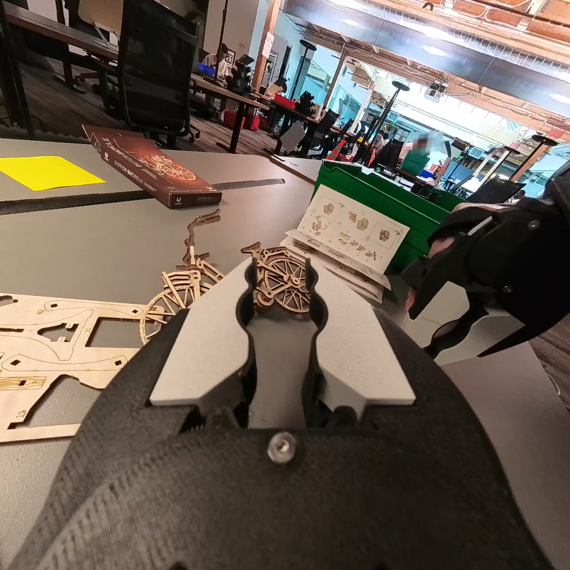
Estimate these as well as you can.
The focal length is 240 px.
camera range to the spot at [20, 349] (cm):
13.7
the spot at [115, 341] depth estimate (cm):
16.2
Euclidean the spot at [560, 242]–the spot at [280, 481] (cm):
20.0
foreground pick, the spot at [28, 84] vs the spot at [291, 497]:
spot at [291, 497]
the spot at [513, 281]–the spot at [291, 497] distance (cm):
19.2
